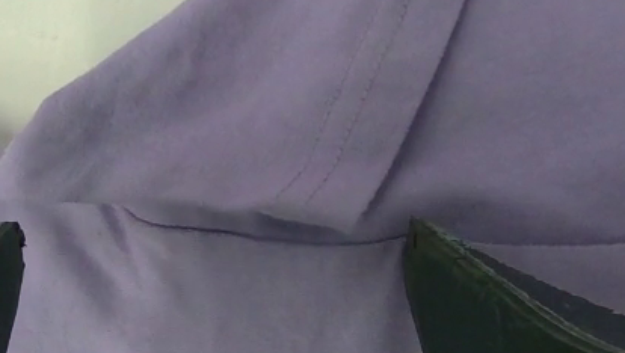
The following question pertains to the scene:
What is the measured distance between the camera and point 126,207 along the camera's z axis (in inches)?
6.80

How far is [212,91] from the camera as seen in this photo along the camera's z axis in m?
0.164

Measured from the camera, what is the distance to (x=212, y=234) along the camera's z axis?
0.558ft

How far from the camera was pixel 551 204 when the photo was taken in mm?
153

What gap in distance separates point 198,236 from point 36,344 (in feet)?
0.194

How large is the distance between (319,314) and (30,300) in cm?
8.3

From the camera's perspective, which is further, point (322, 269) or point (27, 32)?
point (27, 32)

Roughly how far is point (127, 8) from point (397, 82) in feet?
0.273

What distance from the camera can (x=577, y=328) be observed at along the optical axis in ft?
0.299

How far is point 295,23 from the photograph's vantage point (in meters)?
0.161

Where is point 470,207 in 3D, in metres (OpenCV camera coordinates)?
(0.035, 0.007, 0.157)

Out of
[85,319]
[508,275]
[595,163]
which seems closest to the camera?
[508,275]

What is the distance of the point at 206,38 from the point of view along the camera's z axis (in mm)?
161

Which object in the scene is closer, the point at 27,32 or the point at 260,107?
the point at 260,107

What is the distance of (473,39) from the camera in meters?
0.156

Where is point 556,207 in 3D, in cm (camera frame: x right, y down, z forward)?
(5.3, 0.7, 15.3)

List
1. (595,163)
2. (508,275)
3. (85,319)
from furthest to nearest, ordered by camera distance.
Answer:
(85,319)
(595,163)
(508,275)

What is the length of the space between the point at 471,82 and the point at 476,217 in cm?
3.1

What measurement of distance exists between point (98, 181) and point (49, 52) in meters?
0.050

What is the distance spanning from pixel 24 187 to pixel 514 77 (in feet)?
0.413

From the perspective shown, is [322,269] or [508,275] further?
[322,269]

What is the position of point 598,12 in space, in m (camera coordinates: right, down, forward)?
(0.062, -0.036, 0.154)

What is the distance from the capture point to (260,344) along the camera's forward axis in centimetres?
16.6
